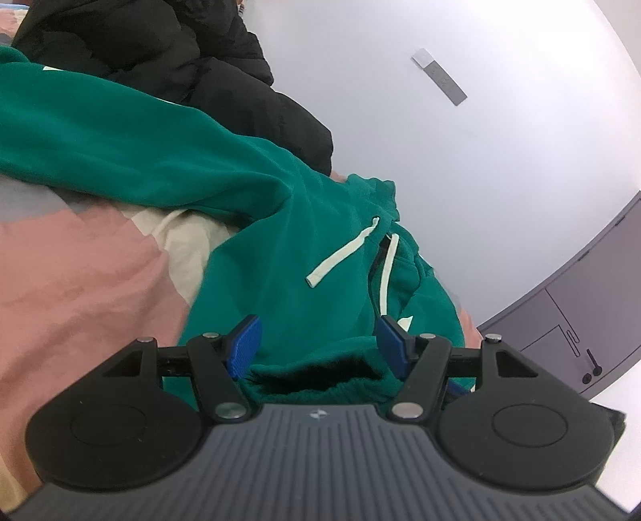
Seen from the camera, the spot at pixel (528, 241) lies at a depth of 155 centimeters.
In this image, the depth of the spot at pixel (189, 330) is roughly 18 centimeters.
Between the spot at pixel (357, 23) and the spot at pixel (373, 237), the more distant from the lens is the spot at pixel (357, 23).
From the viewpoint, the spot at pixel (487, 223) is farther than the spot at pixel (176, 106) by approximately 132 centimeters.
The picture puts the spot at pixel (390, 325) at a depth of 13 centimeters.
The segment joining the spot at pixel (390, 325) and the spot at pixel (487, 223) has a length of 174 centimeters.
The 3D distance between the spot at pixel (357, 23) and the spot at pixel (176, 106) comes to 149 centimeters.
